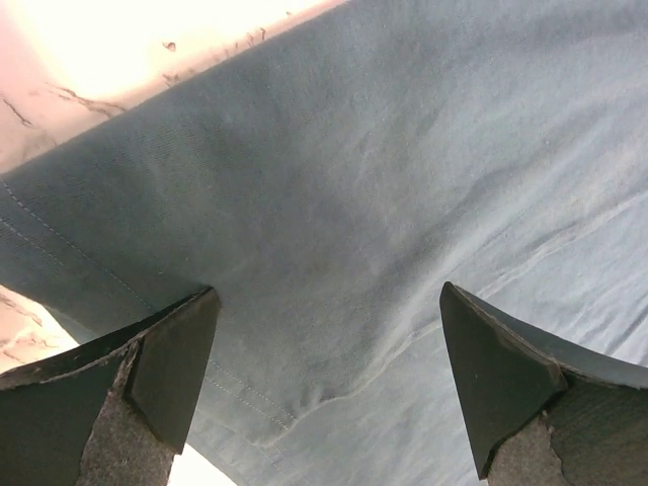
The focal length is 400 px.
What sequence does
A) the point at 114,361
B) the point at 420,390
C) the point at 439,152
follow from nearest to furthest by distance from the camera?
the point at 114,361, the point at 439,152, the point at 420,390

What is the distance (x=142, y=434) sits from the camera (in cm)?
9.2

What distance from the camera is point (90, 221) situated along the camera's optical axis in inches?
5.00

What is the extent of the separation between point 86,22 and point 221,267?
0.278 feet

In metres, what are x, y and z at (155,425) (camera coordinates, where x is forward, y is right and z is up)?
(0.098, -0.044, -0.045)

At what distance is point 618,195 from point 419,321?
12.4 cm

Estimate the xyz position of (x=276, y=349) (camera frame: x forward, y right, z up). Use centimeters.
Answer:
(17.6, -2.3, -4.7)

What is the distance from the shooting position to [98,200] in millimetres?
125

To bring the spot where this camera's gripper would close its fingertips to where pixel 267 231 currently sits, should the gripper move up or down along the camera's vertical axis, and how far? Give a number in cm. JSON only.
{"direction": "up", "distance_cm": 2.4}

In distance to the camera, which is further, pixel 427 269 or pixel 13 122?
pixel 427 269

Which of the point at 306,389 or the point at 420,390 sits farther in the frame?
the point at 420,390

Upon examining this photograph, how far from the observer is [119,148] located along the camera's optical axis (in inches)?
4.75

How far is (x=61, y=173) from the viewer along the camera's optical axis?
0.388 ft

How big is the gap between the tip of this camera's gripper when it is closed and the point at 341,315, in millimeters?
34

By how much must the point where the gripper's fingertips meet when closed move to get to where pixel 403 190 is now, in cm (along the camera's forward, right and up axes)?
(1.1, 3.1, 4.0)

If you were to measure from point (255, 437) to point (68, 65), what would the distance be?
0.174 m

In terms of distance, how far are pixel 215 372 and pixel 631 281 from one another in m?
0.251

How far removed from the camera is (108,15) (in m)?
0.106

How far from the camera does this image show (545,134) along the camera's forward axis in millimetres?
172

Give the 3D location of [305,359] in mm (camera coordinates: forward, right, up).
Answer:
(184, -11, -53)

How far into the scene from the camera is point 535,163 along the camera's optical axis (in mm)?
177

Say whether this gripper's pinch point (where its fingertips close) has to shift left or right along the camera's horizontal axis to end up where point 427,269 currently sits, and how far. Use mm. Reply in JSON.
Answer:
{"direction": "right", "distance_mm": 47}

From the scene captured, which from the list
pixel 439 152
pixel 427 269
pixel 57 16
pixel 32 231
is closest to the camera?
pixel 57 16

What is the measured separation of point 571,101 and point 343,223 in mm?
112

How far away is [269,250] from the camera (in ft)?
0.501

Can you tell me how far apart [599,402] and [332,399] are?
0.514ft

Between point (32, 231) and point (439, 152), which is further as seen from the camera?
point (439, 152)
